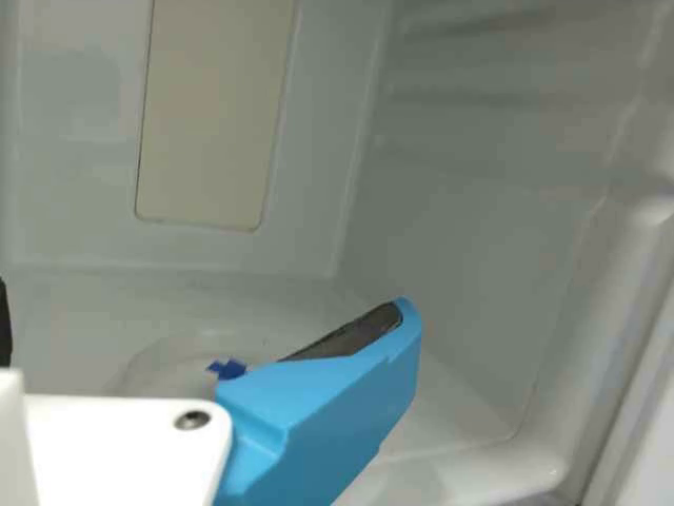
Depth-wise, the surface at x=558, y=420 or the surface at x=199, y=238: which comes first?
The surface at x=558, y=420

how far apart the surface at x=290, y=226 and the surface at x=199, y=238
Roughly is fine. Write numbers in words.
Eighty-two millimetres

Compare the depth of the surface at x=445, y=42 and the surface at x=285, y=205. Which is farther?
The surface at x=285, y=205

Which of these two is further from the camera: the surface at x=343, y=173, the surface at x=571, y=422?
The surface at x=343, y=173

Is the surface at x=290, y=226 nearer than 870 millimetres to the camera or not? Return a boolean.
True

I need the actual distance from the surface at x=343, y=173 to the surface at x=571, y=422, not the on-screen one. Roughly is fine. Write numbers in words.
Two hundred eighty-three millimetres

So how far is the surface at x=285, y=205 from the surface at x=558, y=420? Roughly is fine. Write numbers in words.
Two hundred eighty-two millimetres

